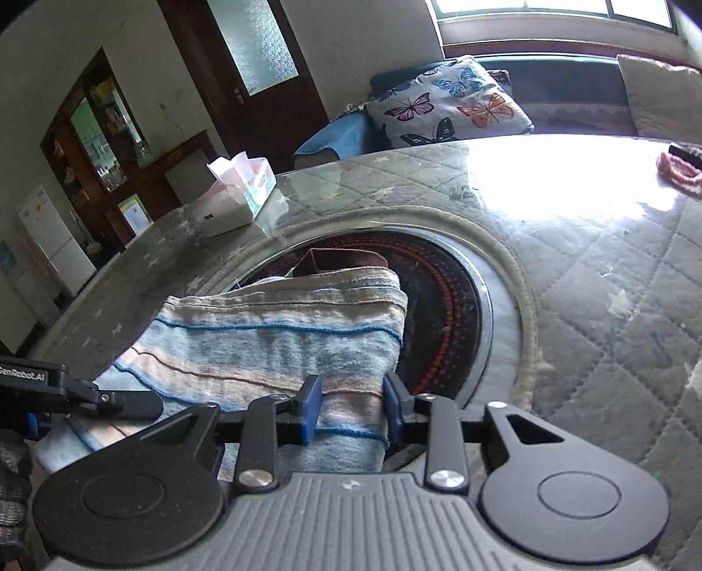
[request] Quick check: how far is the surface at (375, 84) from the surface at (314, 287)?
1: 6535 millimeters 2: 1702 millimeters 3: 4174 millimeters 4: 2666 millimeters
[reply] 2: 1702 millimeters
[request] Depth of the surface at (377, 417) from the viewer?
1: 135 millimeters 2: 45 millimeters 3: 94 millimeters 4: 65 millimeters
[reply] 1: 135 millimeters
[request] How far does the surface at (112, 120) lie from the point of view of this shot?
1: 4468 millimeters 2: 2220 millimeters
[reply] 2: 2220 millimeters
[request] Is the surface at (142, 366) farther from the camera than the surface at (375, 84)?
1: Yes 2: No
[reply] 2: No
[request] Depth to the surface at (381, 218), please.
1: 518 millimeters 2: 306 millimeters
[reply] 2: 306 millimeters
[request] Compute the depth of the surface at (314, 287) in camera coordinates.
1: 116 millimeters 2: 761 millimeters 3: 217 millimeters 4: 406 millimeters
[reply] 3: 217 millimeters
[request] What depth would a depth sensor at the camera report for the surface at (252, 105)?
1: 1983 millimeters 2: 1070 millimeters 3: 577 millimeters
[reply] 1: 1983 millimeters
